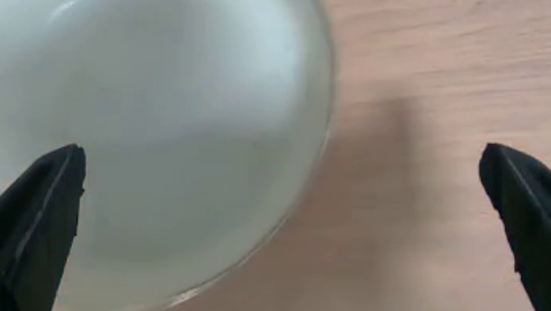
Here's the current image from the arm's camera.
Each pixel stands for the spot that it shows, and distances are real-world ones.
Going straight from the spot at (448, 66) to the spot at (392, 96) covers 2 centimetres.
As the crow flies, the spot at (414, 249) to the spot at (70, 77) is 15 centimetres.
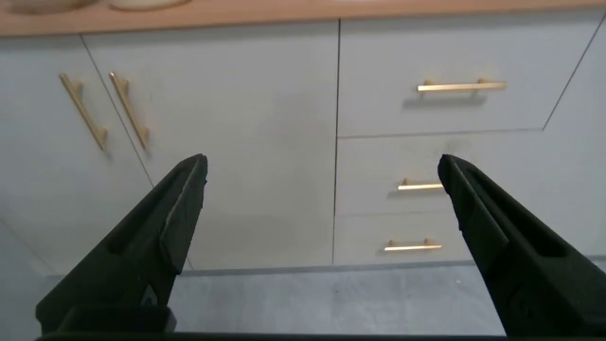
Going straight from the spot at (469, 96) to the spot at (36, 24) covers 68 centimetres.
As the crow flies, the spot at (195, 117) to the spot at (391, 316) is 72 centimetres.
